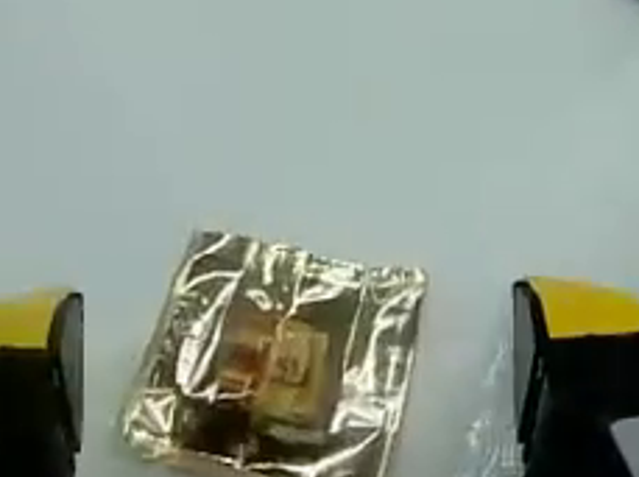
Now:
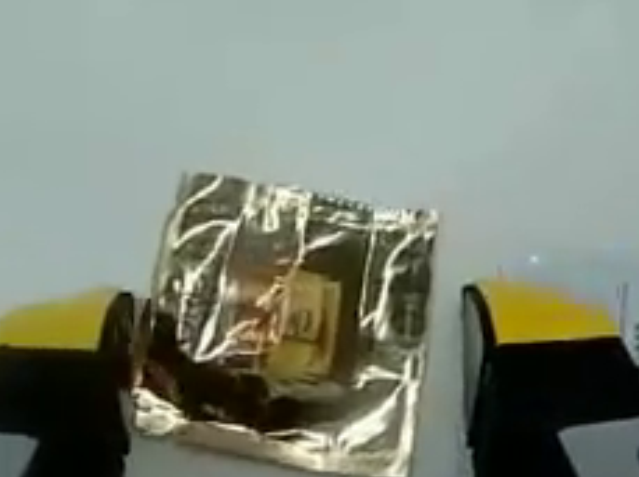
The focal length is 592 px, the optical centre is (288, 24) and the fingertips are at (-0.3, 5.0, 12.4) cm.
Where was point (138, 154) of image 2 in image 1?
[162, 205]
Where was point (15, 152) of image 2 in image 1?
[53, 203]
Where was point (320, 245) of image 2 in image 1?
[313, 298]
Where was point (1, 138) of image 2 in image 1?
[42, 190]
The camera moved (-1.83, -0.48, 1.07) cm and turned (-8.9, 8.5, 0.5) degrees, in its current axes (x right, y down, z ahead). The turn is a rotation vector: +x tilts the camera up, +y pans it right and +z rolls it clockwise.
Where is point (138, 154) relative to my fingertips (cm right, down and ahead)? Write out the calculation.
Same point in image 1: (162, 205)
Lens distortion: small
Without the rotation = (162, 205) rotated by (8.9, -8.5, -0.5) degrees = (74, 115)
Shift in x = 74 - 138 = -64 px
Pixels from centre = 74 - 288 = -214 px
Depth = (focal length × move right - pixels from centre × move ahead) / shift = (592 × (-1.83) - (-214) × 1.07) / (-64) = (-1083.36 - (-228.98)) / (-64) = -854.38 / (-64) = 13.3 cm
Right of the camera ≈ -3.5 cm
Down from the camera ≈ 3.1 cm
Offset = (right, down, depth) - fingertips = (-3.5, 3.1, 13.3) - (-0.3, 5.0, 12.4) = (-3.2, -1.9, 0.9) cm
If I closed now, would that point be between the fingertips? no
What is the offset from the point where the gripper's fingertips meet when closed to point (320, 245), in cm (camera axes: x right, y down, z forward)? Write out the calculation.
Same point in image 1: (313, 298)
Lens distortion: large, but it mostly cancels out here
Without the rotation = (313, 298) rotated by (8.9, -8.5, -0.5) degrees = (228, 194)
Shift in x = 228 - 320 = -92 px
Pixels from centre = 228 - 288 = -60 px
Depth = (focal length × move right - pixels from centre × move ahead) / shift = (592 × (-1.83) - (-60) × 1.07) / (-92) = (-1083.36 - (-64.2)) / (-92) = -1019.16 / (-92) = 11.1 cm
Right of the camera ≈ 0.6 cm
Down from the camera ≈ 4.4 cm
Offset = (right, down, depth) - fingertips = (0.6, 4.4, 11.1) - (-0.3, 5.0, 12.4) = (0.9, -0.6, -1.3) cm
If I closed now, would that point be between the fingertips? yes
